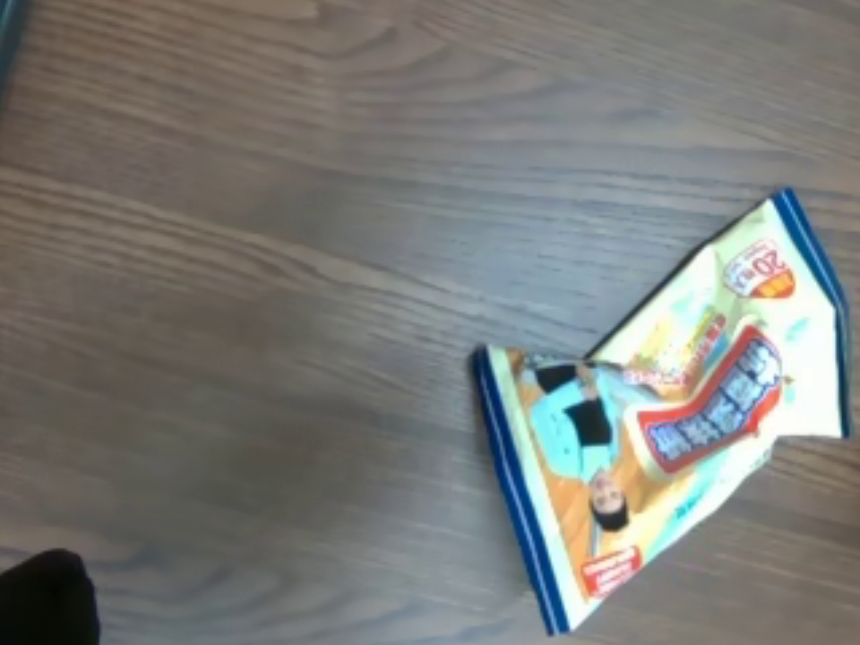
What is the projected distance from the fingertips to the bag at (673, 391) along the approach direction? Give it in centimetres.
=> 30.3 centimetres.
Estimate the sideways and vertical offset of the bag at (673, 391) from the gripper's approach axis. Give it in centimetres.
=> 6.6 centimetres right, 16.4 centimetres down.
